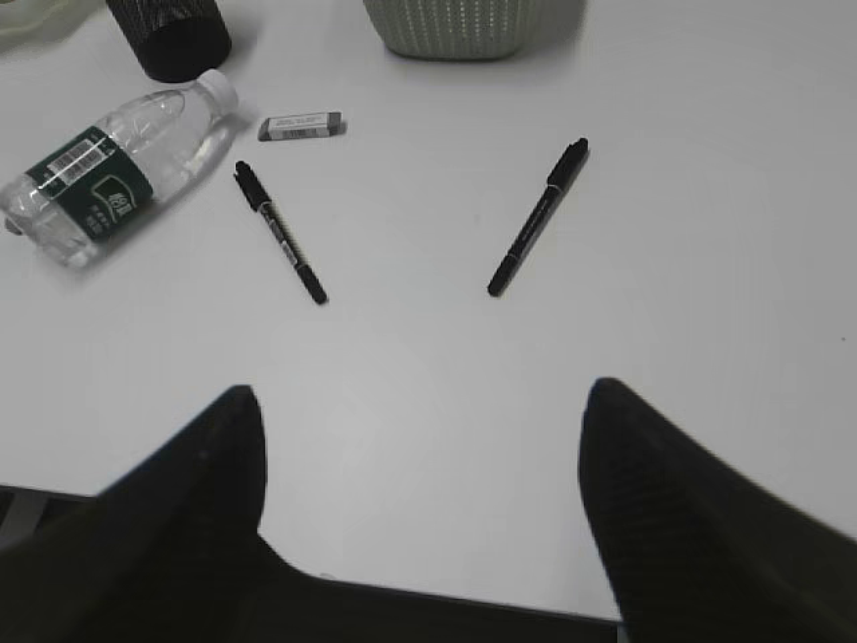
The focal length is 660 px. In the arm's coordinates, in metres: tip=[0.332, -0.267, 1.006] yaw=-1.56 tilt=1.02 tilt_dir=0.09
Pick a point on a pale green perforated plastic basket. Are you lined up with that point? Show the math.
Pale green perforated plastic basket: pixel (457, 27)
Spot straight below the gripper: (485, 621)
Offset right in the picture ≈ 0.009 m (as if seen from straight overhead; perspective puts the point's pixel left of the landing spot)
Offset up in the picture ≈ 0.386 m
Picture right, in the arm's axes = (cos(yaw), sin(yaw)) = (cos(-1.56), sin(-1.56)) = (0.011, -1.000)
Picture up, in the arm's axes = (-sin(yaw), cos(yaw)) = (1.000, 0.011)
Move = offset right × picture right + offset up × picture up = 0.009 × (0.011, -1.000) + 0.386 × (1.000, 0.011) = (0.386, -0.005) m
New position = tip + move = (0.332, -0.267) + (0.386, -0.005) = (0.718, -0.272) m
Distance to move = √(0.386² + (-0.005)²) = 0.386 m
Lined up (within 0.02 m)? 0.386 ≥ 0.02, so no
